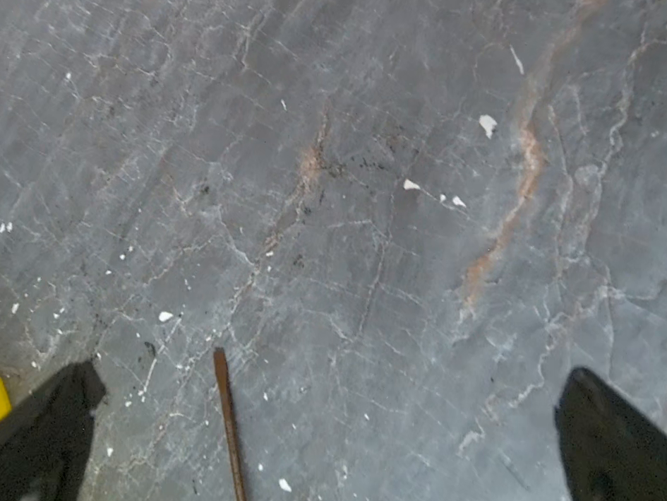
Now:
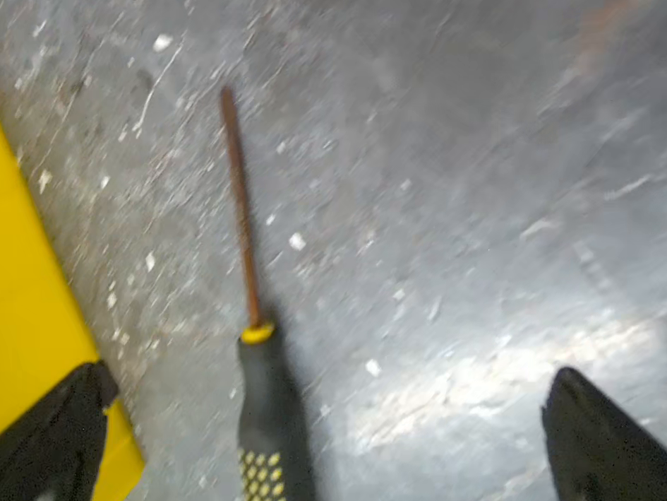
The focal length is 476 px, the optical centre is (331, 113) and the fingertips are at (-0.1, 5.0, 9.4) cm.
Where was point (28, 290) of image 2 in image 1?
out of view
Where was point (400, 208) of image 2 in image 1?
[365, 439]
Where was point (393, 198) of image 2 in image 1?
[359, 429]
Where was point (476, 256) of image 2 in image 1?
[429, 474]
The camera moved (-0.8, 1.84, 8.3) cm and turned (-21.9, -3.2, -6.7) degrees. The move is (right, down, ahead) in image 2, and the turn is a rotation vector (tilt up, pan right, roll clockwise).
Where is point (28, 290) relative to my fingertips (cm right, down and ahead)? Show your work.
Same point in image 1: out of view, so can't triangulate
Depth ≈ 24.4 cm
Right of the camera ≈ -15.5 cm
Down from the camera ≈ 8.5 cm
From the fingertips = (right, down, depth) - fingertips = (-15.5, 8.5, 24.4) - (-0.1, 5.0, 9.4) = (-15.4, 3.5, 15.0) cm
Would the fingertips close on that exact spot? no
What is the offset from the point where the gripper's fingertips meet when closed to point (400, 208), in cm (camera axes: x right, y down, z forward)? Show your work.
Same point in image 1: (365, 439)
Lens distortion: small, but non-square pixels can throw off triangulation
Depth ≈ 18.4 cm
Right of the camera ≈ 2.7 cm
Down from the camera ≈ 3.5 cm
From the fingertips = (right, down, depth) - fingertips = (2.7, 3.5, 18.4) - (-0.1, 5.0, 9.4) = (2.8, -1.5, 9.0) cm
Would the fingertips close on that exact spot? no
